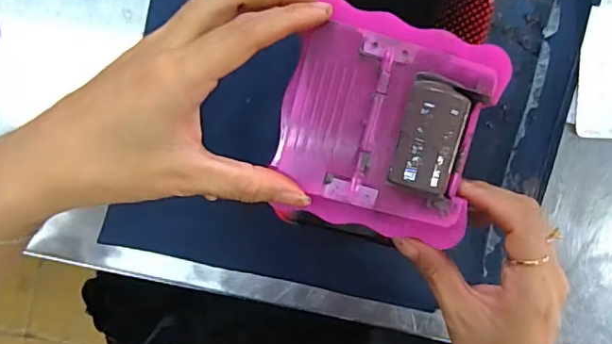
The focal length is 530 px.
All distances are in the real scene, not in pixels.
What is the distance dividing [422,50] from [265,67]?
0.253 feet

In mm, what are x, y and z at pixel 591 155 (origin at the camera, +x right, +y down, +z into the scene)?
(225, -13, 396)

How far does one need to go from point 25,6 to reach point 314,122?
250mm

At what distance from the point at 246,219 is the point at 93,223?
0.11 meters

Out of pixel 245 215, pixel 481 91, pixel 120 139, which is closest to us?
pixel 120 139

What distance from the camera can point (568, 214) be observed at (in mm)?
403

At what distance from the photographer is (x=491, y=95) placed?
0.26 metres

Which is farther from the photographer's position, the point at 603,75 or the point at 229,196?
the point at 603,75

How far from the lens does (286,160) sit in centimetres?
26.7

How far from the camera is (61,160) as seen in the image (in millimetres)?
242

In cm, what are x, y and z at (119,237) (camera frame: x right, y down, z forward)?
(-12.8, 4.6, 39.3)

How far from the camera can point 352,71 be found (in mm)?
261

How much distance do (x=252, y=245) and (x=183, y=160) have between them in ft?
0.50

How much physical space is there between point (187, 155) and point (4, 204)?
0.08 metres

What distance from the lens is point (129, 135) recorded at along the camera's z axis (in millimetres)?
237

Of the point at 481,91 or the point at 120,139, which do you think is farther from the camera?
the point at 481,91

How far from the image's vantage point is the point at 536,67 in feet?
1.27

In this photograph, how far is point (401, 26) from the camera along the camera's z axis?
26.2cm

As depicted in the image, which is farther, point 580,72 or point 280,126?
point 580,72

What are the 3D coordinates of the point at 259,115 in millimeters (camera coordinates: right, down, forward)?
(-21, -27, 264)

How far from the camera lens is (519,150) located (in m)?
0.39

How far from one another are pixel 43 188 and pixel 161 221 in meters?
0.14

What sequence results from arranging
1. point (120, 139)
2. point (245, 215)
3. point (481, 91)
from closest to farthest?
point (120, 139) < point (481, 91) < point (245, 215)
